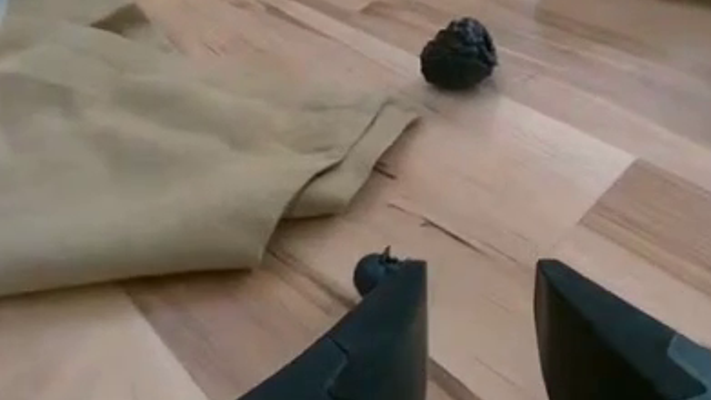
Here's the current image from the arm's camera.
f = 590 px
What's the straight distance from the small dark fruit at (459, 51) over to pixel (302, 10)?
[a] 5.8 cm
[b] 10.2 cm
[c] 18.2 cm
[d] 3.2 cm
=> b
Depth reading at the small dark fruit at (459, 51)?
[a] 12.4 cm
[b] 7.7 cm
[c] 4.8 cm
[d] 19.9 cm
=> d
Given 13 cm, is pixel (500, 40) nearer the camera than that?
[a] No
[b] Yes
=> a
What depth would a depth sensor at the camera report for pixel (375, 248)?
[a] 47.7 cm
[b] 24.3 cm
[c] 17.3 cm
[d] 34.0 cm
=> c
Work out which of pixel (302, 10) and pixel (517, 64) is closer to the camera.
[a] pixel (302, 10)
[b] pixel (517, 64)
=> b
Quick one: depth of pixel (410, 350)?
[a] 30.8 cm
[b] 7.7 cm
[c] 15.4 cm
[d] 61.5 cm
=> b
